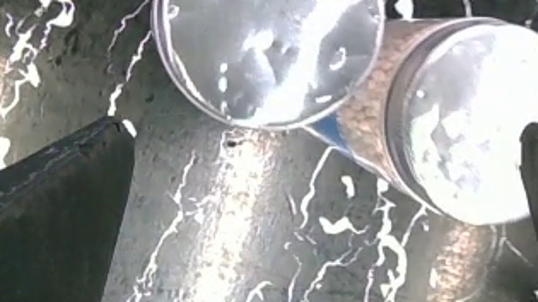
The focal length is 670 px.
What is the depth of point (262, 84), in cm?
16.4
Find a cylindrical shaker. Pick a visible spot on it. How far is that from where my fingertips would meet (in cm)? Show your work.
Where the fingertips would meet: pixel (330, 140), depth: about 14.9 cm
Cylindrical shaker: pixel (265, 17), depth: about 16.3 cm
Ahead = object depth - fingertip depth = 16.3 - 14.9 = 1.4 cm
Right of the fingertips: about -1.6 cm
Down from the fingertips: about -2.8 cm
Straight-line distance = sqrt(ahead^2 + right^2 + down^2) = sqrt(1.4^2 + (-1.6)^2 + (-2.8)^2) = 3.5 cm
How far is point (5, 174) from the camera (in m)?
0.105
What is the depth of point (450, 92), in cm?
17.8
